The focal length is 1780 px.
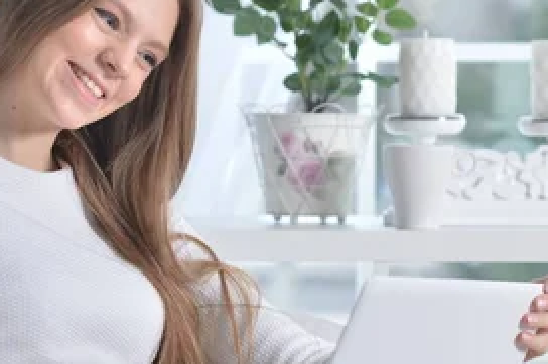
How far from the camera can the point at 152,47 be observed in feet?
6.79

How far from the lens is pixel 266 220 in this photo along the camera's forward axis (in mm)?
2629

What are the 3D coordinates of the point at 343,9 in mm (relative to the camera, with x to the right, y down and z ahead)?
(100, -248, 2563)

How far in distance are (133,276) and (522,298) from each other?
22.0 inches

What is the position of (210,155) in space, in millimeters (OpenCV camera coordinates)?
(-96, -39, 2713)

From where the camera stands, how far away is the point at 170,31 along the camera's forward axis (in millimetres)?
2094

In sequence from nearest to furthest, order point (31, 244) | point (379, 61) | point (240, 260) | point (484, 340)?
1. point (484, 340)
2. point (31, 244)
3. point (240, 260)
4. point (379, 61)

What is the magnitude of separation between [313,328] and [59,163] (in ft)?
1.20

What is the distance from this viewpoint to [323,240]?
242 centimetres

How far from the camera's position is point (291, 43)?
2.84m

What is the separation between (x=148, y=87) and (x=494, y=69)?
0.93 m

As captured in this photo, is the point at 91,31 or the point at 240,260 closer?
the point at 91,31

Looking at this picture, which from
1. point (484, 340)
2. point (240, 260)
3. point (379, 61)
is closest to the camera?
point (484, 340)

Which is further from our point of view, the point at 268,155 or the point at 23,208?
the point at 268,155

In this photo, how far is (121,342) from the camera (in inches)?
78.5

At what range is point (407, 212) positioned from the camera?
2464 millimetres

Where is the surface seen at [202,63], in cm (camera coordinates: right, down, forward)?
(-11, -18, 270)

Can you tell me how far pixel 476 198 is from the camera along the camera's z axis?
261 cm

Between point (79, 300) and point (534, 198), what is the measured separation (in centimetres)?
89

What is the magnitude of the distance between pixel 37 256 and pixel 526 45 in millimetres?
1240

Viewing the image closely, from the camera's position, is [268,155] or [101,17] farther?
[268,155]

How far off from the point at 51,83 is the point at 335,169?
63 cm

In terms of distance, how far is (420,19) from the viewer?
2940 mm
